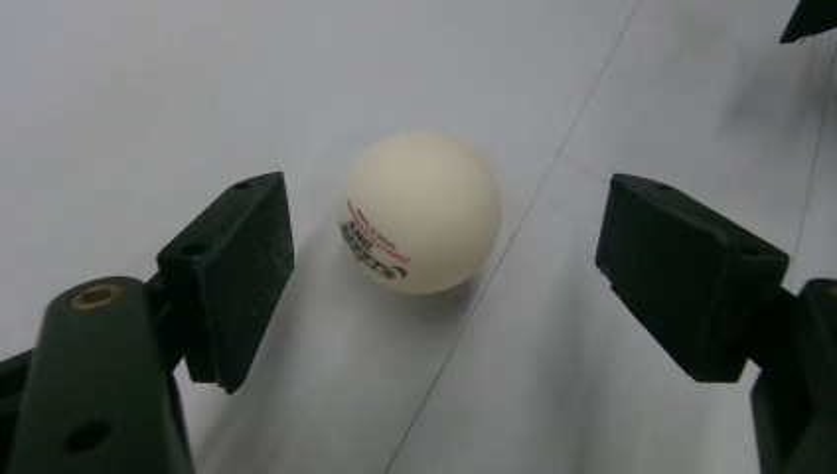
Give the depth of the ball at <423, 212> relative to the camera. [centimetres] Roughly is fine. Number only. 9
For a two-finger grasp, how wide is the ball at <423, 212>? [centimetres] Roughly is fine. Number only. 4
